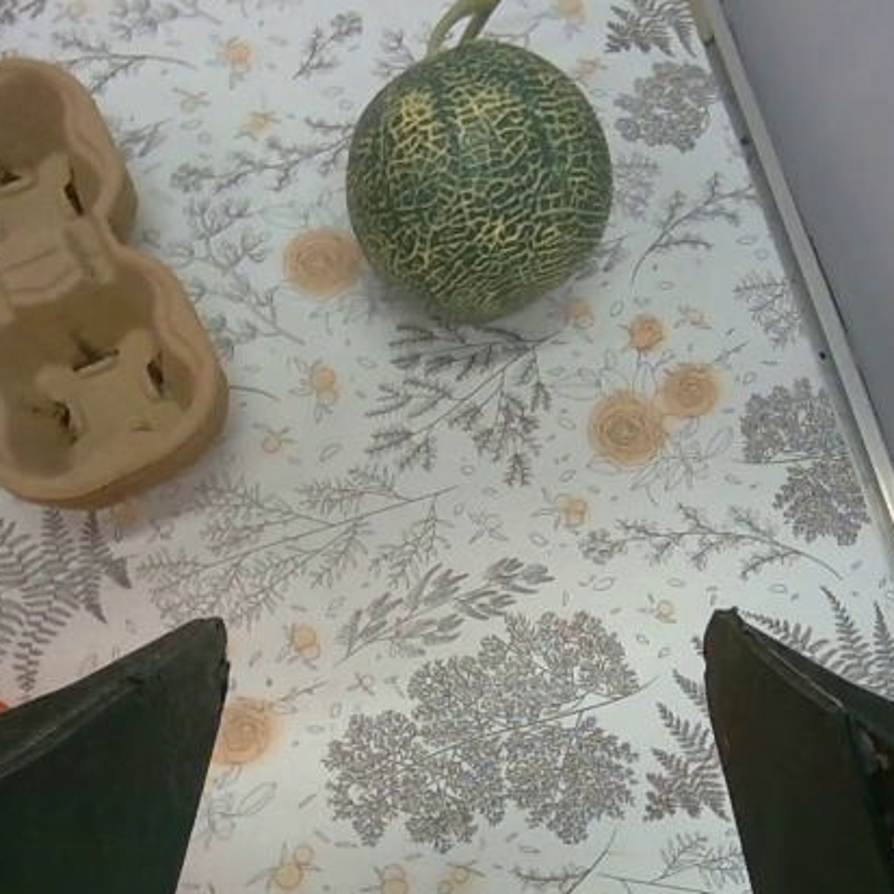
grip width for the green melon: 11.3 cm
